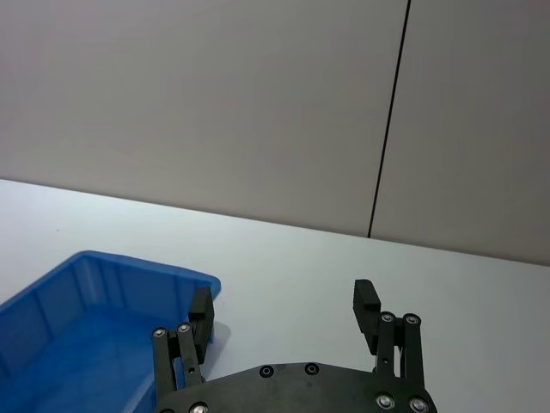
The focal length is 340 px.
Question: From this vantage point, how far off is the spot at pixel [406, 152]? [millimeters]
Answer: 499 millimeters.

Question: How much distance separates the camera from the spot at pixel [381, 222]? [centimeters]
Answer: 55.6 centimeters.

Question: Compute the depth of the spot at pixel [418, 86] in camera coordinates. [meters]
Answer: 0.458 meters.

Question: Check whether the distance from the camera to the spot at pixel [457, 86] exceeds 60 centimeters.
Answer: No.

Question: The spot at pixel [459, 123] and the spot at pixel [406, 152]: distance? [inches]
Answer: 3.0 inches.

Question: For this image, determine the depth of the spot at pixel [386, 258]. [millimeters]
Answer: 513 millimeters.

